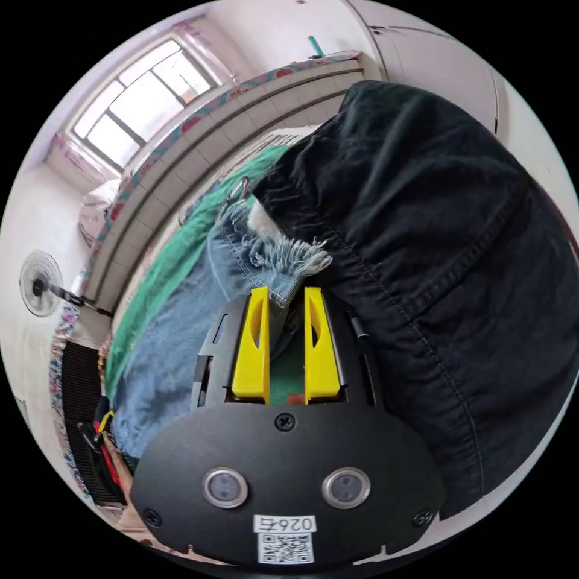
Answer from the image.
Do you think the surface at (210, 210) or the surface at (253, 213) is closer to the camera?
surface at (253, 213)
How distant is the surface at (291, 324) from the surface at (311, 200)? Report lengths in metres.
0.138
distance from camera to the surface at (206, 193)? Report lengths in metres.
0.510
Which sits further from the lens, the surface at (395, 312) or the surface at (291, 324)?
surface at (291, 324)
Which is farther from the spot the photo was taken from, the surface at (311, 200) or the surface at (266, 143)?
surface at (266, 143)
